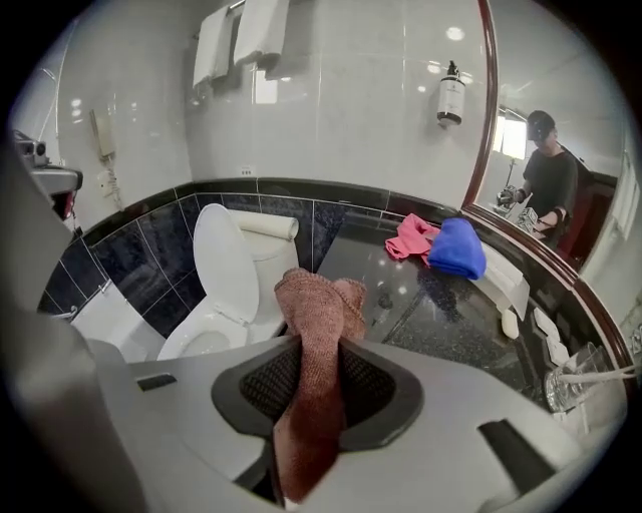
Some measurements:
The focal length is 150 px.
(1) Measured from the camera, is the red-brown cloth at (311, 331) farther than the toilet lid at (226, 260)?
[a] No
[b] Yes
Solution: a
(2) Estimate how far from the lens the spot at (273, 128) is.
[a] 120.6 centimeters
[b] 56.6 centimeters
[c] 82.6 centimeters
[d] 38.8 centimeters
Solution: d
(3) Please tell me the depth of the spot at (217, 136) as seen from the camera.
[a] 28.3 centimeters
[b] 43.7 centimeters
Solution: b
(4) Estimate the camera's range to the spot at (325, 229).
[a] 54.9 centimeters
[b] 83.0 centimeters
Solution: a
